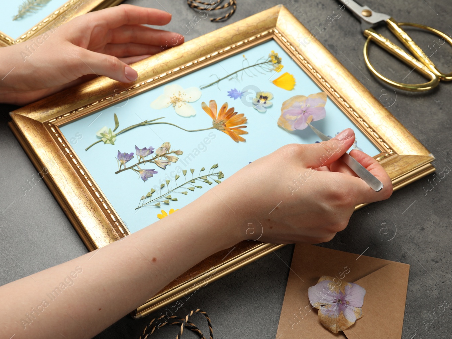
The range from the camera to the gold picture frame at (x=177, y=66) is 34.5cm.
